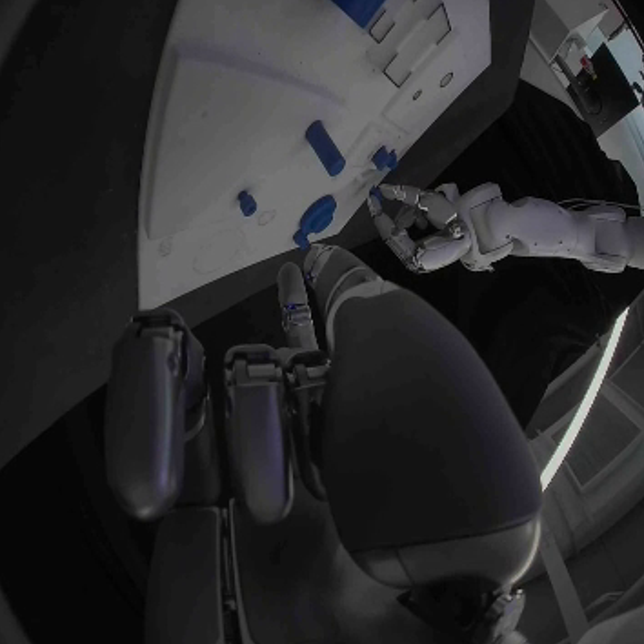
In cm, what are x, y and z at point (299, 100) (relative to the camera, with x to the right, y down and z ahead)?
(-1.9, -11.9, 14.1)

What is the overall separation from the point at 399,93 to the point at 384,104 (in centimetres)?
1.9

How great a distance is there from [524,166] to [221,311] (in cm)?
137.6

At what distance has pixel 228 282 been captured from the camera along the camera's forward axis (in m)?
0.327

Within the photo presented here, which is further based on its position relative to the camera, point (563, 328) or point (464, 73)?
point (563, 328)

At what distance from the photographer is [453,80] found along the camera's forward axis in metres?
0.225

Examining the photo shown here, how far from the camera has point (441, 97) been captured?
0.812ft

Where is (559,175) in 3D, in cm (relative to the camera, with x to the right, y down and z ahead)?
(121.6, -63.2, 79.7)

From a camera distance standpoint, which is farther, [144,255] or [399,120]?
[399,120]

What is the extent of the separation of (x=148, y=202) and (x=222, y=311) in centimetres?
27.0

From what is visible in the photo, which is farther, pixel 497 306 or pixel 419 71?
pixel 497 306

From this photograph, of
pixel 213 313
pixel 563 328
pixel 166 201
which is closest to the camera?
pixel 166 201

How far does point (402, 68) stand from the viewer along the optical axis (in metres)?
0.153

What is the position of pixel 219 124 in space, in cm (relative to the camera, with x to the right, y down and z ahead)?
(-6.1, -8.9, 11.7)

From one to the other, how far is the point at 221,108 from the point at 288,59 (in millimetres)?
49

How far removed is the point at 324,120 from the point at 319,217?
15.0cm

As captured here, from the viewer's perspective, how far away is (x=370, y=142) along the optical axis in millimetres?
258

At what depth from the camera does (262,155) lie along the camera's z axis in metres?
0.163

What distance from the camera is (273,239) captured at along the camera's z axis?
31.2cm

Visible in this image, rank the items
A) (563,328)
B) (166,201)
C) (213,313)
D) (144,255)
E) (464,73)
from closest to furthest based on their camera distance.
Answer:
(166,201)
(144,255)
(464,73)
(213,313)
(563,328)

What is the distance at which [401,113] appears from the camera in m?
0.236

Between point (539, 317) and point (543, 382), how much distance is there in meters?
0.295

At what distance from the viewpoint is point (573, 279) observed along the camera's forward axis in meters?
0.834
